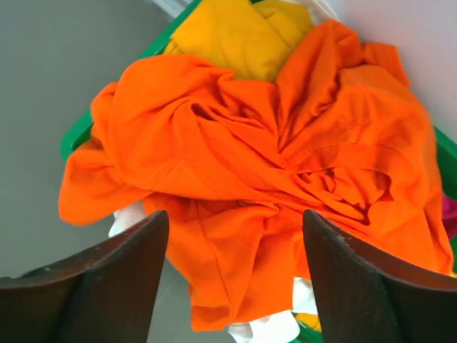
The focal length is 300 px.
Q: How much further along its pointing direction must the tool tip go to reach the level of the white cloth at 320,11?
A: 19.5 centimeters.
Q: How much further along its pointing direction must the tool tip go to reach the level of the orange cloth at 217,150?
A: 7.5 centimeters.
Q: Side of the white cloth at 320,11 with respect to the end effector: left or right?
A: Right.
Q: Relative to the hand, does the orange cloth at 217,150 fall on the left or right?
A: Left.
